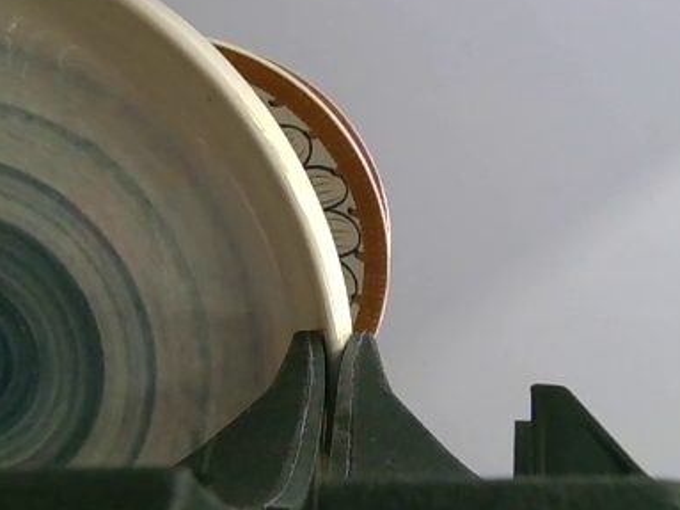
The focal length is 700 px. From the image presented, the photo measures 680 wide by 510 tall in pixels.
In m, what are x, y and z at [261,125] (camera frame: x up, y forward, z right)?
(0.026, 0.143, -0.016)

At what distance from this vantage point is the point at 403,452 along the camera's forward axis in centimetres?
8.5

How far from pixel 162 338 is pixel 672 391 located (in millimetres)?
590

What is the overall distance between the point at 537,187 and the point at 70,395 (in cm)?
57.6

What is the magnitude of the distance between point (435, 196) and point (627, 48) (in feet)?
0.811

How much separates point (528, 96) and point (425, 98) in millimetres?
103

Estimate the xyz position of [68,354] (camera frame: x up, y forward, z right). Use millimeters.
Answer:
(-23, 166, -64)

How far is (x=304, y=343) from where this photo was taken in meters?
0.135

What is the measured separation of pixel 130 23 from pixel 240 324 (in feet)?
0.220

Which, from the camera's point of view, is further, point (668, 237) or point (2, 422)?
point (668, 237)

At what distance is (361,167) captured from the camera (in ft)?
1.063

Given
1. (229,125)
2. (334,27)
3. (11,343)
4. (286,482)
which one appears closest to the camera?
(286,482)

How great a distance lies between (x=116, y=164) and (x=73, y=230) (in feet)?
0.061

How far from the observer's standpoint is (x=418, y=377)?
0.650 m

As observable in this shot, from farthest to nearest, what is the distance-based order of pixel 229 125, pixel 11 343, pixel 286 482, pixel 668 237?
pixel 668 237, pixel 11 343, pixel 229 125, pixel 286 482

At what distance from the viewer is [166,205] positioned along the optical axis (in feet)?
0.512

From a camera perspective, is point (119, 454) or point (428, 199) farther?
point (428, 199)

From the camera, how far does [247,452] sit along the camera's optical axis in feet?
0.280

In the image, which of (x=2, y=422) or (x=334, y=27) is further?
(x=334, y=27)

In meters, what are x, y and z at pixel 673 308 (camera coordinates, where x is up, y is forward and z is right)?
(-0.050, 0.640, 0.315)

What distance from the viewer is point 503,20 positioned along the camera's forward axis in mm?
708

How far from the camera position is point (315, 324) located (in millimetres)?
146

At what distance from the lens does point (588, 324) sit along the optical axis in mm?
645
